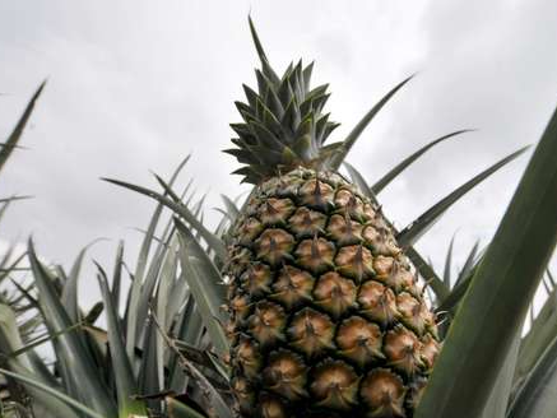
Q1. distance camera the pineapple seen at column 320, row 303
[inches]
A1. 16.7 in

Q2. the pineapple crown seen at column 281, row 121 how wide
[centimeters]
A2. 9.4 cm

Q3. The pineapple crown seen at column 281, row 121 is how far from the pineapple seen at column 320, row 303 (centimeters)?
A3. 19.9 cm

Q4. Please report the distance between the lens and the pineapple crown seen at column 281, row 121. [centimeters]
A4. 56.4 cm

